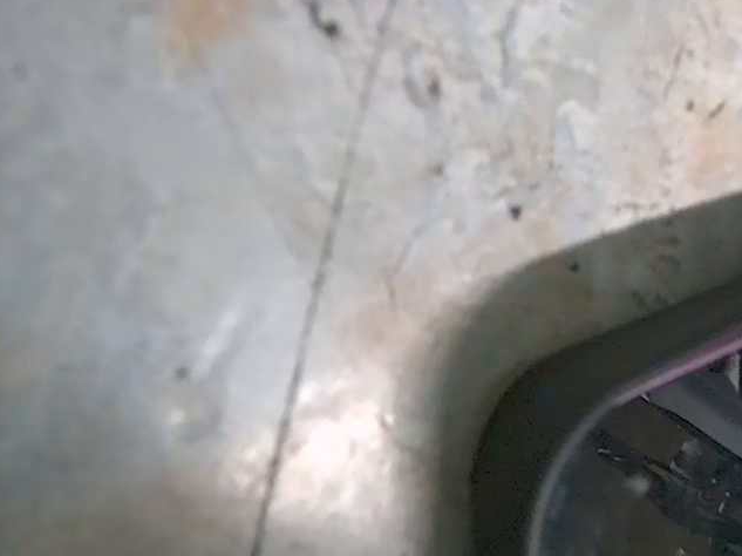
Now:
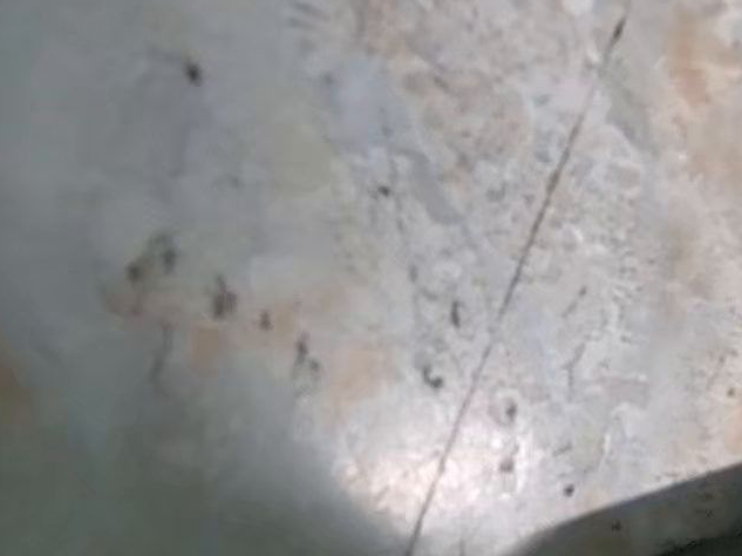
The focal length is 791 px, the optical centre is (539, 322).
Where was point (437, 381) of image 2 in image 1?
[332, 28]
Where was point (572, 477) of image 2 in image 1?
[517, 195]
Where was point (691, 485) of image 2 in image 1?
[654, 222]
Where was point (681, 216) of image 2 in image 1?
out of view
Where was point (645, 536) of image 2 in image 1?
[608, 283]
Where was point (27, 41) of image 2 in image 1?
out of view
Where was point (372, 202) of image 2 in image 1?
out of view
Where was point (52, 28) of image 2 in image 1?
out of view
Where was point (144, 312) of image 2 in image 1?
out of view
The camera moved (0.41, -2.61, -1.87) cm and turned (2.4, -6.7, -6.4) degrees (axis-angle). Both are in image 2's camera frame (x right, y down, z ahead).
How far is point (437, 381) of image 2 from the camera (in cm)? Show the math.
Match in image 1: (332, 28)
Lens distortion: small, but non-square pixels can throw off triangulation
Estimated depth ≈ 8.3 cm
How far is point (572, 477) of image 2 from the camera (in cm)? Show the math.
Match in image 1: (517, 195)
Lens distortion: small, but non-square pixels can throw off triangulation
Estimated depth ≈ 9.7 cm
